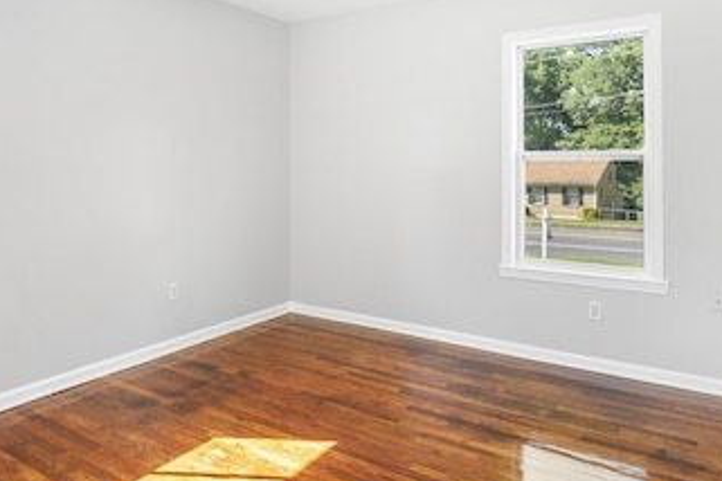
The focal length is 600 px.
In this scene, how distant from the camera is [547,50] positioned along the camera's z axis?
13.9ft

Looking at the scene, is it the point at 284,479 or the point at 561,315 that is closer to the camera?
the point at 284,479

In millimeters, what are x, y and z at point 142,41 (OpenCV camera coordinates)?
(-1494, -1358, 3816)

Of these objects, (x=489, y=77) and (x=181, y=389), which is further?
(x=489, y=77)

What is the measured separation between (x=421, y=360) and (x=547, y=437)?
1.19m

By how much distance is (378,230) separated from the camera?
4.98 m

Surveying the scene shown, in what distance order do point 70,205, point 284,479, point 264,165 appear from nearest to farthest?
point 284,479 < point 70,205 < point 264,165

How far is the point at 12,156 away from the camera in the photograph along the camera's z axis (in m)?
3.09

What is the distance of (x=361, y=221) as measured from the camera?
506 centimetres

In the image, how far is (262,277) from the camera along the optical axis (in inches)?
204

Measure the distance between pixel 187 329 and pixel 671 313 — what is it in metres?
3.17

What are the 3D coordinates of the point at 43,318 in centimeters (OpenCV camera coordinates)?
(-185, 45, 336)

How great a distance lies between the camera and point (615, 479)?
9.36 ft

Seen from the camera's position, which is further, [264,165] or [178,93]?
[264,165]

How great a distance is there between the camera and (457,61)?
14.7 ft

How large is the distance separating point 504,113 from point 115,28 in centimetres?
273

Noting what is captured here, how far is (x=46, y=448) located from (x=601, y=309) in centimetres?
335

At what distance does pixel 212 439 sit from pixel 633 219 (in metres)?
2.92

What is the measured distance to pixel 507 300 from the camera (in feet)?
14.7

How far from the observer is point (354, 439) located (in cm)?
310

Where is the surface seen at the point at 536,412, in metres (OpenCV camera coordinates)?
(0.90, 0.89, 3.52)

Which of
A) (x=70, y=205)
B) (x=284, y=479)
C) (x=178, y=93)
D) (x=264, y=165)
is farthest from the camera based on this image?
(x=264, y=165)

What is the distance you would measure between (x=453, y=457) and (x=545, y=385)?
118 centimetres
